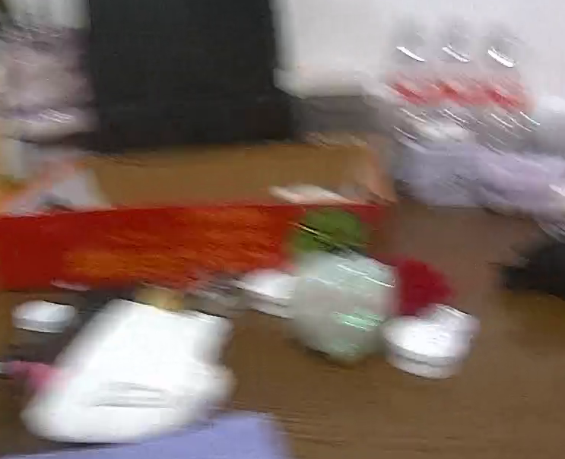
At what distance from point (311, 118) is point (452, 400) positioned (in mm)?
435

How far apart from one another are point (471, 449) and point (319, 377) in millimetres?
98

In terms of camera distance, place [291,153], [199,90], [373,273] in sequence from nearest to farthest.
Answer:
[373,273] → [291,153] → [199,90]

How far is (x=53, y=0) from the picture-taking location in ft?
2.353

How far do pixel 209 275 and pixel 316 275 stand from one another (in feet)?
0.409

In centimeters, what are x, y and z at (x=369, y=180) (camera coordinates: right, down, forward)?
(7.2, -4.2, 46.8)

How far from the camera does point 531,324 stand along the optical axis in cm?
36.9

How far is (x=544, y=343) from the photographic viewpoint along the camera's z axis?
0.345 m

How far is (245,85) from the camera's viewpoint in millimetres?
662

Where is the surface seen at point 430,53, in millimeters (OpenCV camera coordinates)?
(200, -237, 716)

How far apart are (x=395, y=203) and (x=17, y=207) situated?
403 millimetres

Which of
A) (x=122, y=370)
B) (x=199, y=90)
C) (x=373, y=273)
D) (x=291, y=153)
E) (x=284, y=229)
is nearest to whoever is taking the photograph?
(x=122, y=370)

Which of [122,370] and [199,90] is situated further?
[199,90]

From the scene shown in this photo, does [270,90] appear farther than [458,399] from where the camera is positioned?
Yes

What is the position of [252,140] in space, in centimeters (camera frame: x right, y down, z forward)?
(-3.3, -10.7, 68.1)

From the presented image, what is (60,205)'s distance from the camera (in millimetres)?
567

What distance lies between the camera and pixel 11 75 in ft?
2.210

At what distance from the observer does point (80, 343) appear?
0.997ft

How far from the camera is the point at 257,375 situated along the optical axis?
31.7 cm

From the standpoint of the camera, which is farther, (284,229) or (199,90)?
(199,90)

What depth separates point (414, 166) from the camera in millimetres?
649

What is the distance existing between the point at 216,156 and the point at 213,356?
330 mm

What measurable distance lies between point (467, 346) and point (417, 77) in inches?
17.75
